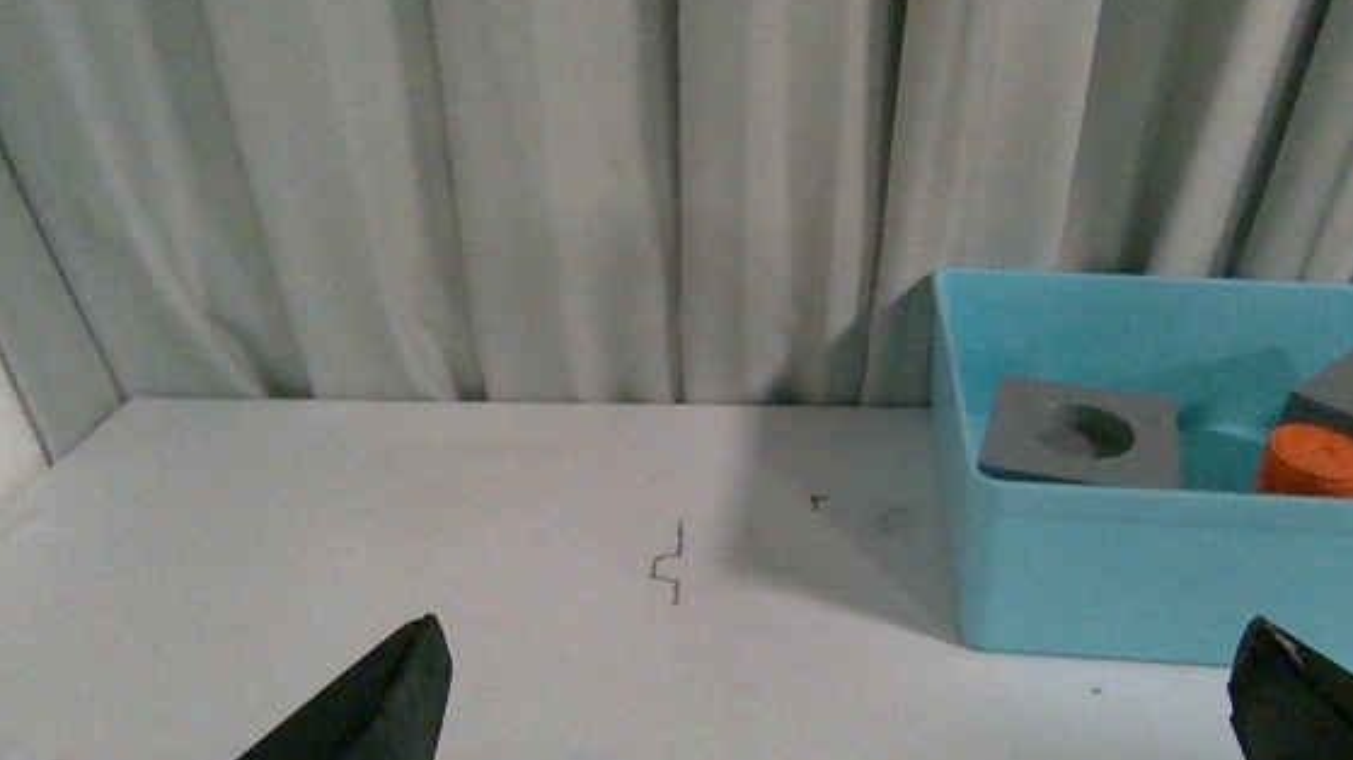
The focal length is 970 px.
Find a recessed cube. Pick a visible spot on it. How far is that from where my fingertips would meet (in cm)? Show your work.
Where the fingertips would meet: at (817, 629), depth ≈ 10.2 cm
Recessed cube: at (1063, 434), depth ≈ 48.4 cm
Ahead = object depth - fingertip depth = 48.4 - 10.2 = 38.2 cm
Right of the fingertips ≈ 15.7 cm
Down from the fingertips ≈ -1.7 cm
Total distance = √(ahead² + right² + down²) = √(38.2² + 15.7² + (-1.7)²) = 41.3 cm
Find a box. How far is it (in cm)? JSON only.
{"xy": [1155, 574], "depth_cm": 42.2}
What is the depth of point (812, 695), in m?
0.441
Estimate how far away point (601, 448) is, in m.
0.613
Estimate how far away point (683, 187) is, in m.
0.567
